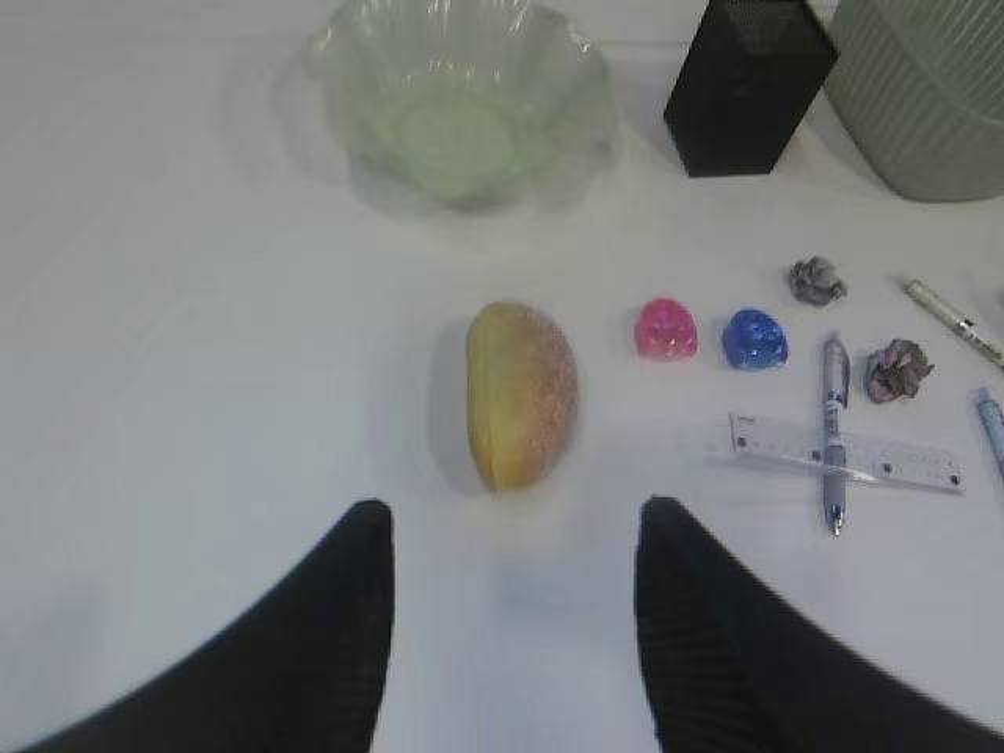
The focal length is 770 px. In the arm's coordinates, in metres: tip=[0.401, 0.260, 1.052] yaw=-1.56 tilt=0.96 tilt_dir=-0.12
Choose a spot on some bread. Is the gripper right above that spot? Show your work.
Bread: pixel (521, 394)
Spot straight below the gripper: below the image
Offset right in the image: about 0.048 m
Offset up in the image: about 0.161 m
Image right, in the arm's axes = (cos(yaw), sin(yaw)) = (cos(-1.56), sin(-1.56)) = (0.011, -1.000)
Image up, in the arm's axes = (-sin(yaw), cos(yaw)) = (1.000, 0.011)
Move = offset right * image right + offset up * image up = 0.048 * (0.011, -1.000) + 0.161 * (1.000, 0.011) = (0.162, -0.046) m
Target = tip + move = (0.401, 0.260) + (0.162, -0.046) = (0.563, 0.214) m
Distance to move = sqrt(0.162^2 + (-0.046)^2) = 0.168 m
Lined up (within 0.02 m)? 0.168 >= 0.02, so no
